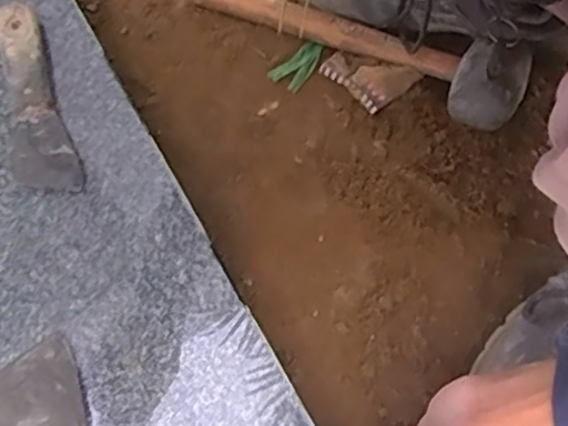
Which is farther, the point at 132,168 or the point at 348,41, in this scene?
the point at 348,41

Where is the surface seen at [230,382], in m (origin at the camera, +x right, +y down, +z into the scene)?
(-0.034, 0.108, 0.444)

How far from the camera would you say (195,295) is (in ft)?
1.530

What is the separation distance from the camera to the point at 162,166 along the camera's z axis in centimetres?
50.5

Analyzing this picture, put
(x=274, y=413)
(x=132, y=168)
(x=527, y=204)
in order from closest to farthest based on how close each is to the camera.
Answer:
(x=274, y=413) < (x=132, y=168) < (x=527, y=204)

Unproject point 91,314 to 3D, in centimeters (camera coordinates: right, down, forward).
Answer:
(-12.8, 6.7, 46.4)

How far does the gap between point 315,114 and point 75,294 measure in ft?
0.875

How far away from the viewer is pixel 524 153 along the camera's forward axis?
1.934 ft

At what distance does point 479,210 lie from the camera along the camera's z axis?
555 mm

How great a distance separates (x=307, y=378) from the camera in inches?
21.08

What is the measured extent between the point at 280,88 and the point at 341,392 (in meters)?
0.282

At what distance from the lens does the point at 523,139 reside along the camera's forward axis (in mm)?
590

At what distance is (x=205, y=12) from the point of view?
2.203ft

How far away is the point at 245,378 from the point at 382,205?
19.7cm

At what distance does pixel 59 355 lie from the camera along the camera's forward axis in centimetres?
45.2

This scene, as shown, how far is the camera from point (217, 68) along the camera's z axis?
646 mm

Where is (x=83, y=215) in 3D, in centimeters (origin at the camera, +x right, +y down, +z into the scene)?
(-14.3, 0.1, 49.3)

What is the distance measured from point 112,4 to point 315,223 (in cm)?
32.2

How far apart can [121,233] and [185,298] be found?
2.71 inches

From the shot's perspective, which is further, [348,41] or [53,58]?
[348,41]

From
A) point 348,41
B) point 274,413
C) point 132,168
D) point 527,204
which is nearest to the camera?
point 274,413

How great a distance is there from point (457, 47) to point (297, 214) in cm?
22.8

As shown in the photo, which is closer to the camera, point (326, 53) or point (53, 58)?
point (53, 58)
